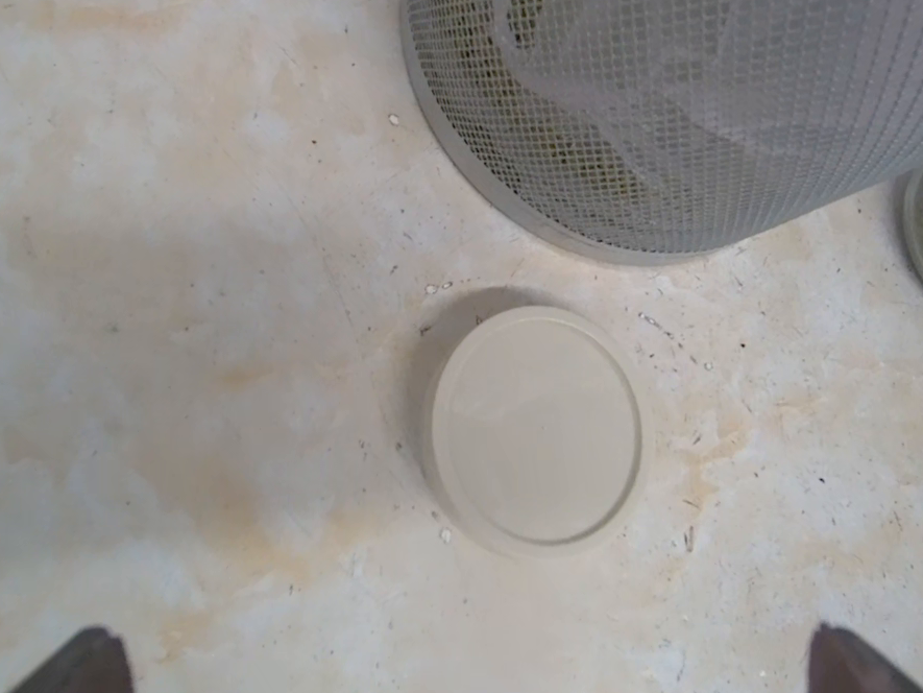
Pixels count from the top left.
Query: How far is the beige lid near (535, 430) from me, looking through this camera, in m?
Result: Around 0.241 m.
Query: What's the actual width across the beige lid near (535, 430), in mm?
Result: The beige lid near (535, 430): about 78 mm.
